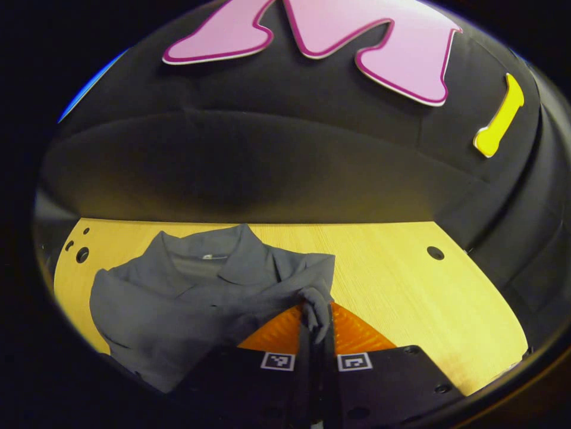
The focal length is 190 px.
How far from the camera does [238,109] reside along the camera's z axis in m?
0.182

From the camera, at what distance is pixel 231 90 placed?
16.0 cm

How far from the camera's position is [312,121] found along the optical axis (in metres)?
0.200

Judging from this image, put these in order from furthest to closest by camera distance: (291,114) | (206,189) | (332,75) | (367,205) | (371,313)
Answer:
(367,205)
(206,189)
(371,313)
(291,114)
(332,75)

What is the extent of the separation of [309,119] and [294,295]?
253 millimetres

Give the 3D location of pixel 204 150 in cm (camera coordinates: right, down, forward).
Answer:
(-11.0, -9.5, 22.5)

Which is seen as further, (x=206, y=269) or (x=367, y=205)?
(x=367, y=205)

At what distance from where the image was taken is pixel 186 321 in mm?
198

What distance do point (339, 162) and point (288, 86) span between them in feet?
0.475

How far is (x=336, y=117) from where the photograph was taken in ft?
0.644

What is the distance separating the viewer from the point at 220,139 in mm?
215

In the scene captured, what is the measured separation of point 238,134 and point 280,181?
0.102 metres

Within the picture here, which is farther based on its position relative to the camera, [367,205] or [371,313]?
[367,205]

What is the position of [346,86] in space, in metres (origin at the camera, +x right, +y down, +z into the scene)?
(0.059, -0.164, 0.159)

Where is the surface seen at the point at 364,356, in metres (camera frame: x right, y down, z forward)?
(0.033, 0.077, 0.060)

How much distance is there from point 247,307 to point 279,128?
0.263 meters

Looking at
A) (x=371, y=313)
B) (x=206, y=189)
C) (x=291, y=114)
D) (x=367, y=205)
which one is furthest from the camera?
(x=367, y=205)

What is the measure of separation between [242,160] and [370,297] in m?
0.304

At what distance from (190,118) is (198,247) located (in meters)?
0.231

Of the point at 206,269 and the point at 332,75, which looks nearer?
the point at 332,75

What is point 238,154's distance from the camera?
23.7 centimetres

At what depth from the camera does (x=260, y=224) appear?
37.4 centimetres

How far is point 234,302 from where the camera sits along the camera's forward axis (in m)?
0.238
